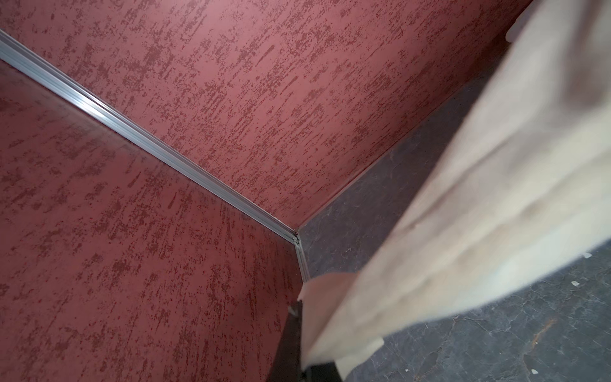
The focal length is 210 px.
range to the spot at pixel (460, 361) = 38 centimeters
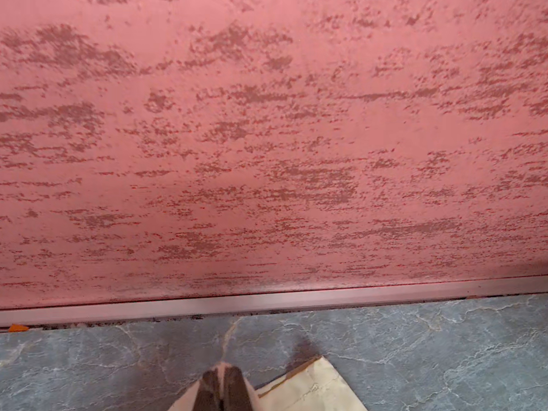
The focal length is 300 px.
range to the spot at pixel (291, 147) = 23 centimeters
